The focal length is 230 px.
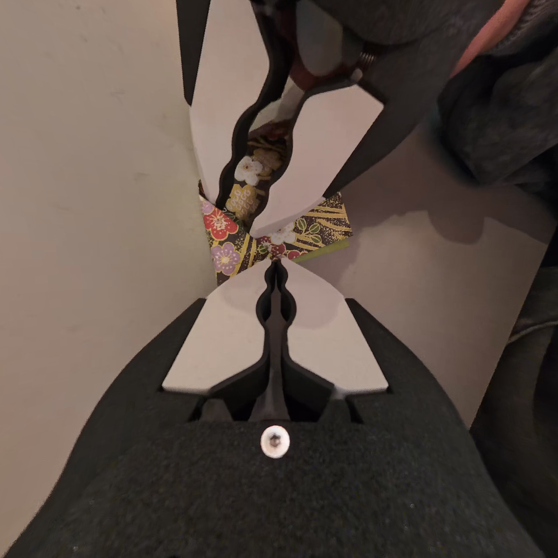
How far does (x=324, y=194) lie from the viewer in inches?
4.28

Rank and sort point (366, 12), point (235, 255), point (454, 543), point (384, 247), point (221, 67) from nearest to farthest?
point (454, 543) < point (366, 12) < point (221, 67) < point (235, 255) < point (384, 247)

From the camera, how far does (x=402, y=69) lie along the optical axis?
0.07 m

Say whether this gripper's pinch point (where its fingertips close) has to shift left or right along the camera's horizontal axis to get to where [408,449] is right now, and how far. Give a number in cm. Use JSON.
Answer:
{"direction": "right", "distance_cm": 2.8}

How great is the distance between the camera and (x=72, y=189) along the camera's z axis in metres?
0.14

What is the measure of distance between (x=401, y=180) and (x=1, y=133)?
0.848 ft

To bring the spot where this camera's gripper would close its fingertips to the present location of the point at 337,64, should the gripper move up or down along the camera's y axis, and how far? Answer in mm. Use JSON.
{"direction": "up", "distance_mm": 79}

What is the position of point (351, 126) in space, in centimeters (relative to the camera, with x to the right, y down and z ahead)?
(2.8, -5.8, 8.9)

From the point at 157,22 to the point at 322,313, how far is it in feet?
0.75

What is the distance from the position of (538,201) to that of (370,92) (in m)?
0.24

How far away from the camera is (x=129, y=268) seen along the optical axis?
13.5 centimetres

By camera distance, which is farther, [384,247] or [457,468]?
[384,247]

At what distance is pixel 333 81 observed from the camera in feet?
0.28

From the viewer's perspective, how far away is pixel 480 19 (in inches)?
2.57

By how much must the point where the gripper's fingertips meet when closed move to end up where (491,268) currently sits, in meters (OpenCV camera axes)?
(0.174, 0.001, 0.047)

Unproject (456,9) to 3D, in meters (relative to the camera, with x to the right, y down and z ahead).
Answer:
(0.048, -0.073, 0.064)

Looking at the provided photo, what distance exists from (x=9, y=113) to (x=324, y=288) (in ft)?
0.66

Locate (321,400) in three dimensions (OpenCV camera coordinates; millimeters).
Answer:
(12, 35, 67)

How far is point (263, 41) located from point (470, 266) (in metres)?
0.20

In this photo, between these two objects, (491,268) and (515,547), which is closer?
(515,547)

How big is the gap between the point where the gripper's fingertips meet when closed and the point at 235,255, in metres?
0.03

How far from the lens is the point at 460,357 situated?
17.2cm

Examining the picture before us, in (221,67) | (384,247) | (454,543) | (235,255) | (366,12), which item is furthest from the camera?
(384,247)

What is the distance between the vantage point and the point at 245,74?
0.293 ft

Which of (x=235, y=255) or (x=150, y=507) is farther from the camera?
(x=235, y=255)

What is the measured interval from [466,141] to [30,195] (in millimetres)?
277

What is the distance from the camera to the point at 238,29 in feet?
0.27
